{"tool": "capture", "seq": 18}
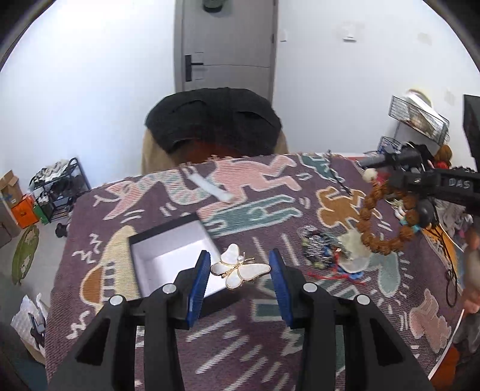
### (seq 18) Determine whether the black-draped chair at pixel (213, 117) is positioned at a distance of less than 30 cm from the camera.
no

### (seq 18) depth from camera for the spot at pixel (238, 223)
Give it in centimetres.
31.5 cm

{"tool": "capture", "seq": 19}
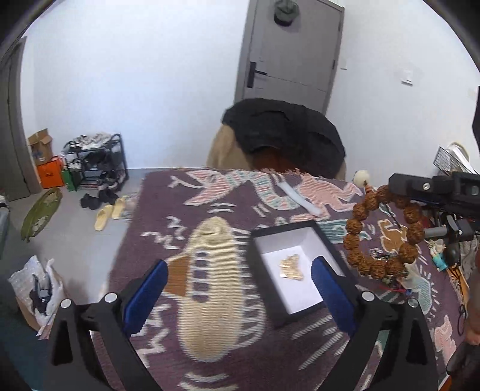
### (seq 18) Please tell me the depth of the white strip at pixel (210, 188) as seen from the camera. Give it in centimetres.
37.5 cm

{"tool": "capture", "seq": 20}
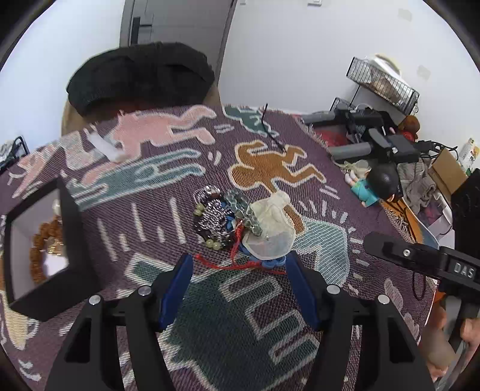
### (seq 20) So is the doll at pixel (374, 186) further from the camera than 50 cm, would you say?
no

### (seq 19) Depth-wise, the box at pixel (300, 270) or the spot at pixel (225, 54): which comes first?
the box at pixel (300, 270)

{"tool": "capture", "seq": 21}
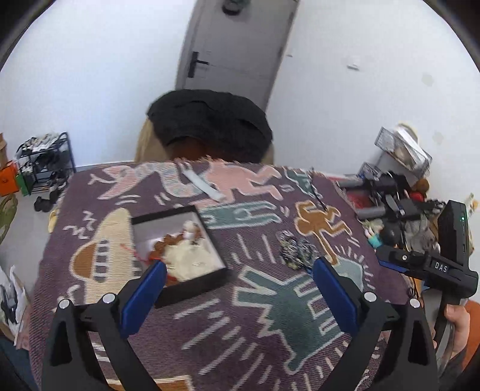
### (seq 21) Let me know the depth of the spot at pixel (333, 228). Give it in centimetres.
41.7 cm

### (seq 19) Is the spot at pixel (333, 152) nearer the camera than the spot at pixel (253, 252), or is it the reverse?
the spot at pixel (253, 252)

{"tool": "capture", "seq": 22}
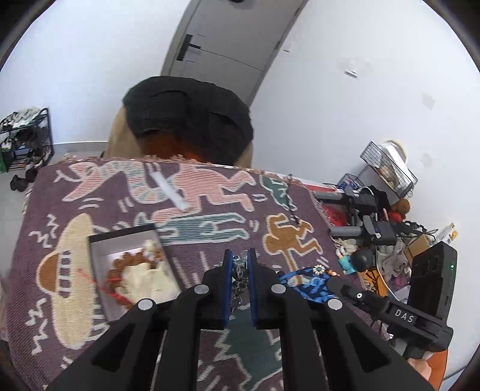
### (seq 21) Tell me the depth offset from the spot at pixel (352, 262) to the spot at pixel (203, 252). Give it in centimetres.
-10.5 cm

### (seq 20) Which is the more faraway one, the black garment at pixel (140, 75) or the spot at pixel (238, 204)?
the black garment at pixel (140, 75)

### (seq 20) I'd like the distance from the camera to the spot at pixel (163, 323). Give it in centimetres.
6.2 cm

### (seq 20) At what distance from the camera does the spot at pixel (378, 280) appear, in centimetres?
19.3 cm

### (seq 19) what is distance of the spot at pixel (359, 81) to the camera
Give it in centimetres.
97.6 cm

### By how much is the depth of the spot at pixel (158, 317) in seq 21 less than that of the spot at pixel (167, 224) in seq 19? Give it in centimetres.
10.4 cm

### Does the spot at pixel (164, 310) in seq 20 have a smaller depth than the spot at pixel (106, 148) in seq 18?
yes

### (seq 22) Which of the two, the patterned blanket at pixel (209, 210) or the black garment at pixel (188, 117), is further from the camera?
the black garment

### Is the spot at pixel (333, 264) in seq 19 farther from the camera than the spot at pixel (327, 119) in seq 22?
no

